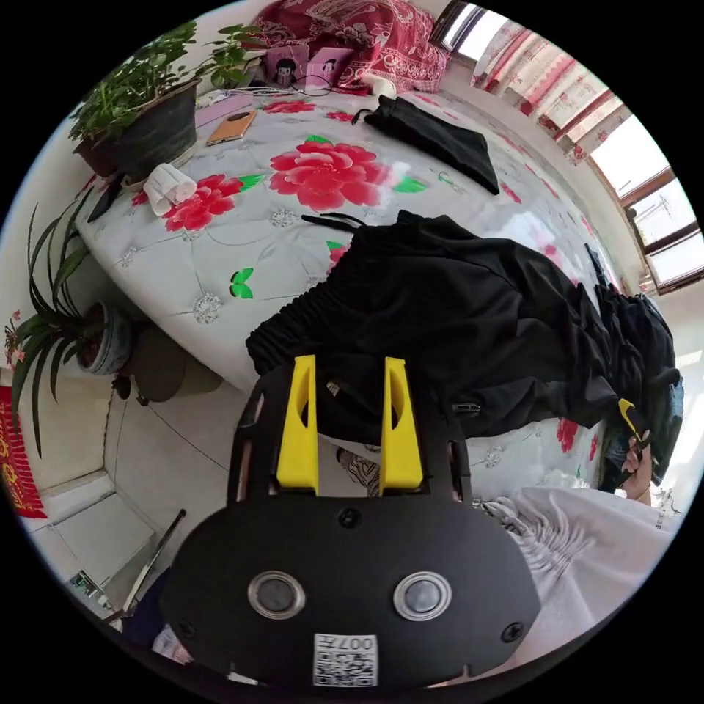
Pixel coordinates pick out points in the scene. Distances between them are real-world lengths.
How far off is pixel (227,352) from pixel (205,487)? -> 50.6 inches
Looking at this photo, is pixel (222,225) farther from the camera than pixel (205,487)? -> No
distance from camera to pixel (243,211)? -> 9.0 inches
